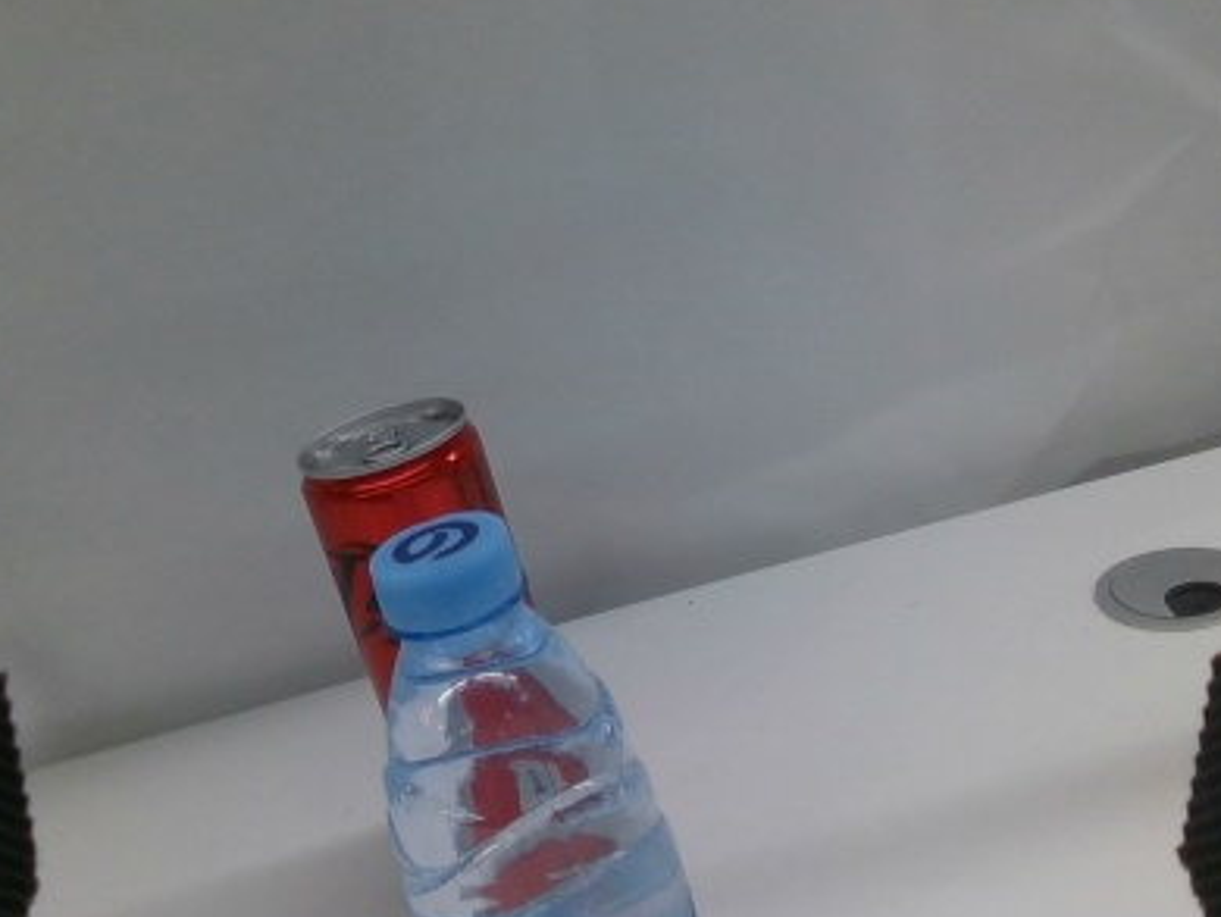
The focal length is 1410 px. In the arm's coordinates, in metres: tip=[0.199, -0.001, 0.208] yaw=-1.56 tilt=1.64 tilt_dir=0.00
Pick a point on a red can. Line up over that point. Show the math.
Red can: pixel (392, 467)
Spot straight below the gripper: below the image
Gap right in the image ≈ -0.073 m
Gap up in the image ≈ 0.287 m
Image right, in the arm's axes = (cos(yaw), sin(yaw)) = (cos(-1.56), sin(-1.56)) = (0.011, -1.000)
Image up, in the arm's axes = (-sin(yaw), cos(yaw)) = (1.000, 0.011)
Move = gap right * image right + gap up * image up = -0.073 * (0.011, -1.000) + 0.287 * (1.000, 0.011) = (0.286, 0.076) m
Goal = tip + move = (0.199, -0.001) + (0.286, 0.076) = (0.485, 0.075) m
Distance to move = sqrt(0.286^2 + 0.076^2) = 0.296 m
Lined up already (within 0.02 m)? 0.296 >= 0.02, so no
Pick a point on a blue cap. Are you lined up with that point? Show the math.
Blue cap: pixel (443, 564)
Spot straight below the gripper: below the image
Gap right in the image ≈ -0.043 m
Gap up in the image ≈ 0.167 m
Image right, in the arm's axes = (cos(yaw), sin(yaw)) = (cos(-1.56), sin(-1.56)) = (0.011, -1.000)
Image up, in the arm's axes = (-sin(yaw), cos(yaw)) = (1.000, 0.011)
Move = gap right * image right + gap up * image up = -0.043 * (0.011, -1.000) + 0.167 * (1.000, 0.011) = (0.167, 0.045) m
Goal = tip + move = (0.199, -0.001) + (0.167, 0.045) = (0.366, 0.044) m
Distance to move = sqrt(0.167^2 + 0.045^2) = 0.173 m
Lined up (within 0.02 m)? 0.173 >= 0.02, so no
